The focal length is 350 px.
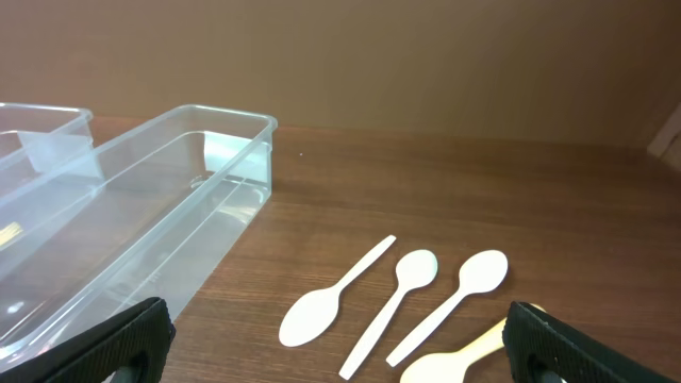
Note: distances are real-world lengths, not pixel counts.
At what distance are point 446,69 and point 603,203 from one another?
30.4cm

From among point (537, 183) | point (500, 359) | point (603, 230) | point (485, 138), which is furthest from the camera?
point (485, 138)

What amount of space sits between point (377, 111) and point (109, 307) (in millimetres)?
502

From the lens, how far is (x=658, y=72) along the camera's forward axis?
0.56 m

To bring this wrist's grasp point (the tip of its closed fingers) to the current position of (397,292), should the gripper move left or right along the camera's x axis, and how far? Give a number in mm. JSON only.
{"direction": "right", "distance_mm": 57}

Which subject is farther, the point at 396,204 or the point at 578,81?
the point at 578,81

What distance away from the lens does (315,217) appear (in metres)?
0.41

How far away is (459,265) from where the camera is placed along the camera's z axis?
0.36 metres

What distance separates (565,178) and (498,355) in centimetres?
36.4

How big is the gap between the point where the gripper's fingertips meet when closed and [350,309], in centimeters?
22.3

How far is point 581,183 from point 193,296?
548mm

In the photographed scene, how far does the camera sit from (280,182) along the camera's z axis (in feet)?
1.55

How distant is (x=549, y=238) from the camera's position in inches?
15.87

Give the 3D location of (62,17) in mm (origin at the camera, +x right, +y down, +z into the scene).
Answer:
(-434, -272, 539)

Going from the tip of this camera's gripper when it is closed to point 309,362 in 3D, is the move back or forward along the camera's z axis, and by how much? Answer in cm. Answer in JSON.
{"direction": "forward", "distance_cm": 16.8}

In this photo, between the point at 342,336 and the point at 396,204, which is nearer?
the point at 342,336

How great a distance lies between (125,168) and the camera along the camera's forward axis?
14.08 inches

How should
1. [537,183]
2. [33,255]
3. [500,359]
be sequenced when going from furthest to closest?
1. [537,183]
2. [33,255]
3. [500,359]

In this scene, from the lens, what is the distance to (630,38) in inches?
21.03

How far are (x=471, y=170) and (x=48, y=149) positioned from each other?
1.749 feet

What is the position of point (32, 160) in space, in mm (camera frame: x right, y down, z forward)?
(-301, -30, 337)

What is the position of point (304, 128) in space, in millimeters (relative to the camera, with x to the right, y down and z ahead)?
(-59, -112, 626)

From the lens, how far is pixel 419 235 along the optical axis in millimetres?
396

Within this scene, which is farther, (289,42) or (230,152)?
(289,42)

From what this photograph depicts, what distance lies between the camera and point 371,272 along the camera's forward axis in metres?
0.34

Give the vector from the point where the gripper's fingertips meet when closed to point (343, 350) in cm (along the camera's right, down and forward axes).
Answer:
(0.5, 9.2, 17.8)

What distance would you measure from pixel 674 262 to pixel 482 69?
36.1 centimetres
